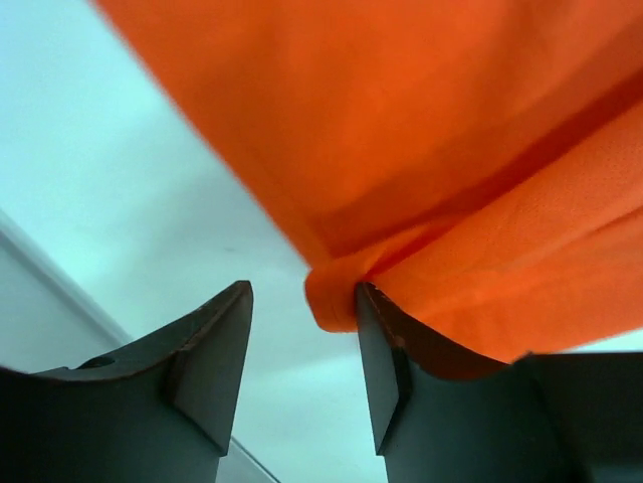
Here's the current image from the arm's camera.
Depth of point (x=623, y=152) from the viewer?
13.4 centimetres
Tell me the distance from the viewpoint to point (x=383, y=122).
15.0 centimetres
How much more depth does point (x=132, y=189) have than point (x=216, y=55)?
3.8 centimetres
